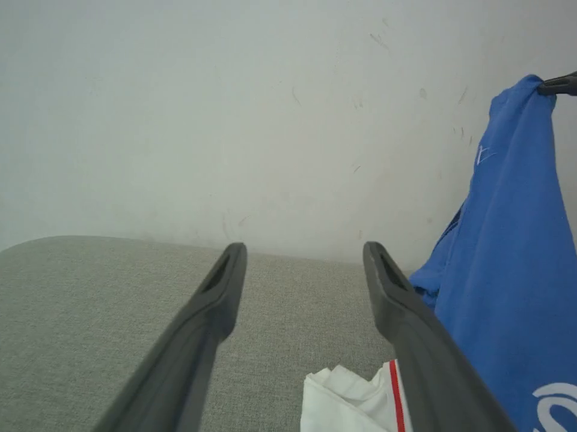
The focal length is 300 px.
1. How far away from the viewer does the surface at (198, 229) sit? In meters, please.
0.608 m
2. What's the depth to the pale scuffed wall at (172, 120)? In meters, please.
0.523 m
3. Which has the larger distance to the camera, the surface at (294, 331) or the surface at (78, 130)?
The surface at (78, 130)
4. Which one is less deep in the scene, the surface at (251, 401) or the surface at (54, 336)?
The surface at (251, 401)
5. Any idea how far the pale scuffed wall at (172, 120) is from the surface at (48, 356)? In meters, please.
0.382 m
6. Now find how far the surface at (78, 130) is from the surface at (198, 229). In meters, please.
0.272 m
